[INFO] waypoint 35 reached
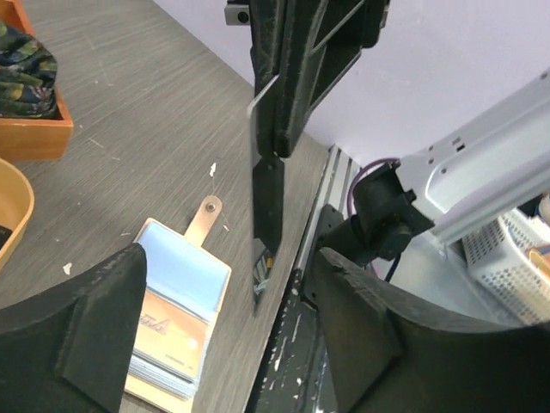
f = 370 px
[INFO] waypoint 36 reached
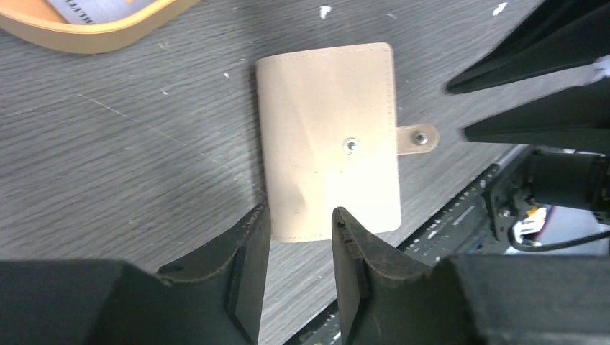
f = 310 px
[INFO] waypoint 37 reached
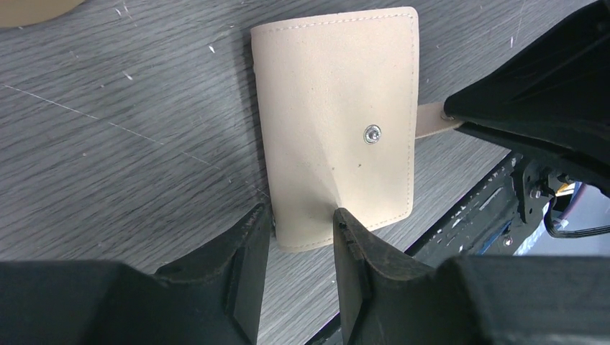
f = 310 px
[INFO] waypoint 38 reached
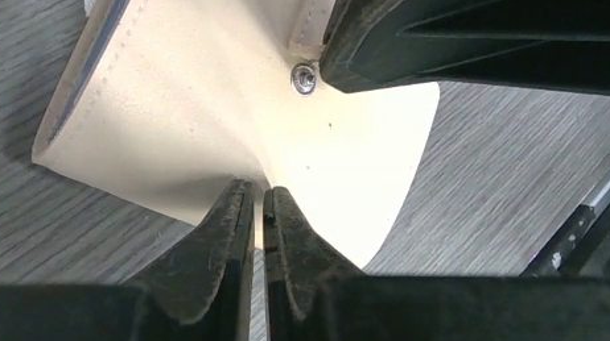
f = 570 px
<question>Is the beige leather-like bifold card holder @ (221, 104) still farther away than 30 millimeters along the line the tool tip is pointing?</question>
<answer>no</answer>
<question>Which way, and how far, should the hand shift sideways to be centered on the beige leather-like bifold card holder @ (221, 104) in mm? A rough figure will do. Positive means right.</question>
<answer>-8</answer>
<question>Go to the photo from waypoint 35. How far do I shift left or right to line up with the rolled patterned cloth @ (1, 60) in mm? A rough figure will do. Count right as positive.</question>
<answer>-186</answer>
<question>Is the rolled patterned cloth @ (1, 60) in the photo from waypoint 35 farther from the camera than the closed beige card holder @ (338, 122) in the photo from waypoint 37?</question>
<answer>yes</answer>
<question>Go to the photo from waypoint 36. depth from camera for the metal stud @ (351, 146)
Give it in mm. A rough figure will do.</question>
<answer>170</answer>
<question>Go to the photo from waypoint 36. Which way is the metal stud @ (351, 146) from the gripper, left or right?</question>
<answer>right</answer>
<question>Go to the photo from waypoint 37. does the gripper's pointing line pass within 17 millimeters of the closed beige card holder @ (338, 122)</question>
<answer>no</answer>
